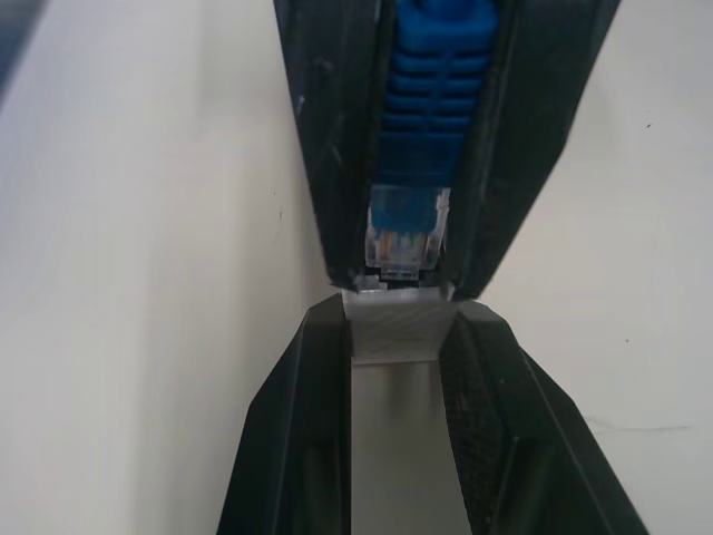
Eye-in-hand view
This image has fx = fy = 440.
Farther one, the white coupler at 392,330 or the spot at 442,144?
The white coupler at 392,330, it's more distant.
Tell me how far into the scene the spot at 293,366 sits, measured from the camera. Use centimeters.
It's about 7 cm away.
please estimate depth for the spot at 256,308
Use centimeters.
Maybe 11 cm.
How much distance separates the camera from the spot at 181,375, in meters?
I'd estimate 0.10 m.
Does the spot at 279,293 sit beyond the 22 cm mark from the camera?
no
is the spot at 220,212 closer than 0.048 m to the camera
no
